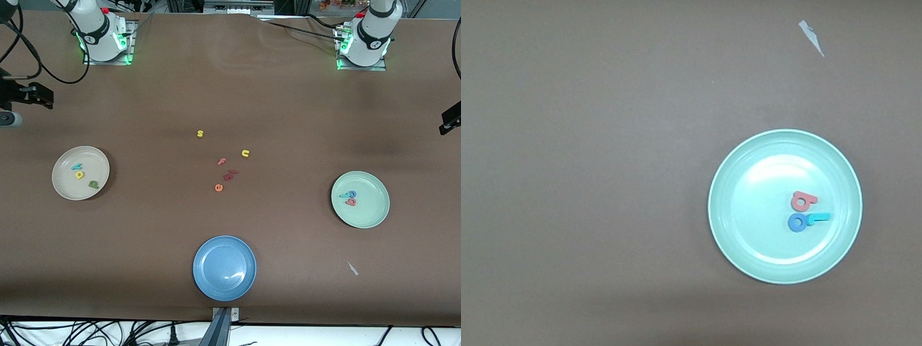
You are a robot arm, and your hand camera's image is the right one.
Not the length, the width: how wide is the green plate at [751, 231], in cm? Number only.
19.9

